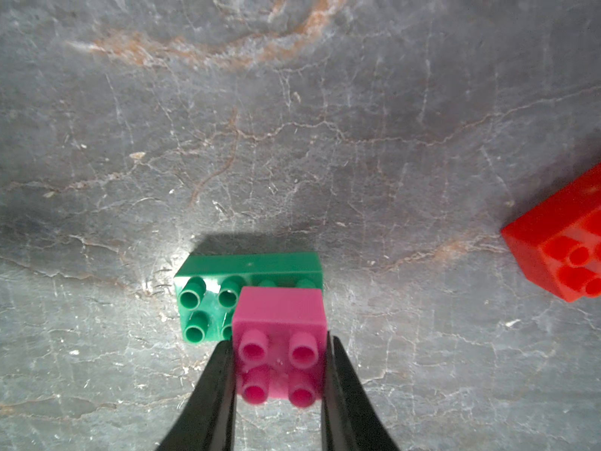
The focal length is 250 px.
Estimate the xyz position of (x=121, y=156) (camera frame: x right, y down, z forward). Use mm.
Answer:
(-81, -29, 105)

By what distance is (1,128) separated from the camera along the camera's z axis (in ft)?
0.315

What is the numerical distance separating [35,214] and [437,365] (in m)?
0.222

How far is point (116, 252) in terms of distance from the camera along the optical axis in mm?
117

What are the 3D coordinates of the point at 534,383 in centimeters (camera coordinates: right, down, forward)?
(13.1, 8.4, 16.2)

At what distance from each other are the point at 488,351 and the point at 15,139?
25.6 centimetres

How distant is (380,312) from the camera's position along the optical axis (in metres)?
0.139

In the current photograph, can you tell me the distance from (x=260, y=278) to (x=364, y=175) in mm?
63

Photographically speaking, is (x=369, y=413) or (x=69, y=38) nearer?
(x=369, y=413)

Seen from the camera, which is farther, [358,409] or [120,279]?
[120,279]

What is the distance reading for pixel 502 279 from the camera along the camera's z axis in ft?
0.458

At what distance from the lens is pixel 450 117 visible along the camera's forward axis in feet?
0.374

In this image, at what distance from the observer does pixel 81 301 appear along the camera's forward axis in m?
0.123

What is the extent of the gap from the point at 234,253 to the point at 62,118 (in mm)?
94

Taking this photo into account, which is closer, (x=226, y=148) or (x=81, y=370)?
(x=226, y=148)

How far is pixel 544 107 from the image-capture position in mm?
117

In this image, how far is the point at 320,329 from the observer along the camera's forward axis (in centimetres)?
8.2

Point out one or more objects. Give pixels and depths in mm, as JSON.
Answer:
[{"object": "pink brick", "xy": [279, 316], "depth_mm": 82}, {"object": "green brick", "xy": [207, 301], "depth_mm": 108}, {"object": "grey floor", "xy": [269, 136], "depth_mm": 108}]
